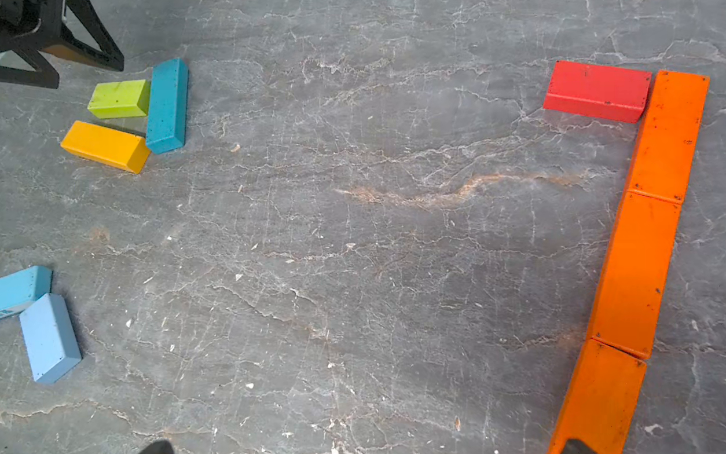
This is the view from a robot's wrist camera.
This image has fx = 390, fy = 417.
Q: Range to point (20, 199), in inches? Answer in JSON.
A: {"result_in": 15.3}
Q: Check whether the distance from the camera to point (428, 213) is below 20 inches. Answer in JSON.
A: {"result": true}
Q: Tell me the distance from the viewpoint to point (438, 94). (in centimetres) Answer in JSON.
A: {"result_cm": 31.5}
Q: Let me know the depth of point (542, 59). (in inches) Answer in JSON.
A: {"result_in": 12.0}
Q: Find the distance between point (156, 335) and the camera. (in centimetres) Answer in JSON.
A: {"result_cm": 29.2}
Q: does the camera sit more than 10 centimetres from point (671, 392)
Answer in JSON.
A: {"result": true}
